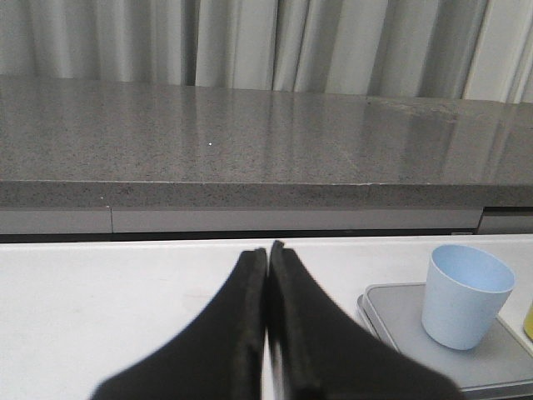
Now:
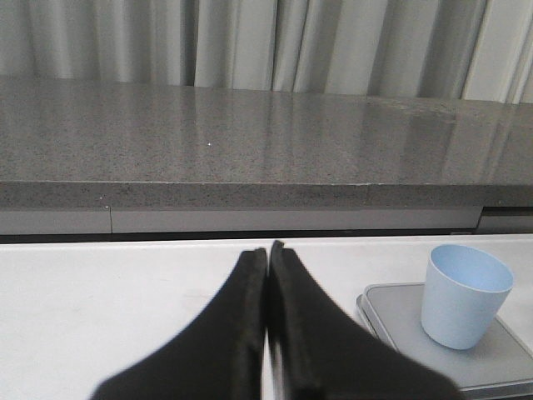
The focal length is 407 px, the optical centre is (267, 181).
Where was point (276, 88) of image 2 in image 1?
[277, 88]
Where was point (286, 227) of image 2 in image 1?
[286, 227]
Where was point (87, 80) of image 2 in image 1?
[87, 80]
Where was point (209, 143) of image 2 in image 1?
[210, 143]
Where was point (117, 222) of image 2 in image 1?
[118, 221]
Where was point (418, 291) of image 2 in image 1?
[419, 291]
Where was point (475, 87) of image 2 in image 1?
[476, 88]
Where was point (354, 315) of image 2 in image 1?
[354, 315]
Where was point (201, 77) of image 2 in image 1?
[201, 77]
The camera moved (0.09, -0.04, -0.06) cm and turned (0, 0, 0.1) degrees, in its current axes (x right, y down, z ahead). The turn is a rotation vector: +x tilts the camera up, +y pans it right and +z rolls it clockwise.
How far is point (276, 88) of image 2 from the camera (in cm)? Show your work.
Match in image 1: (277, 88)
Lens distortion: small
With the camera's turn undone = (277, 88) rotated by (0, 0, -0.1) degrees = (277, 88)
Shift in x = 277 - 276 = 1 px, too small to triangulate
Estimated depth: about 117.0 cm
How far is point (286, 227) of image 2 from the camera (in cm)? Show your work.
Match in image 1: (286, 227)
Lens distortion: small
With the camera's turn undone = (286, 227) rotated by (0, 0, -0.1) degrees = (286, 227)
Shift in x = 286 - 286 = 0 px, too small to triangulate
Estimated depth: about 63.5 cm
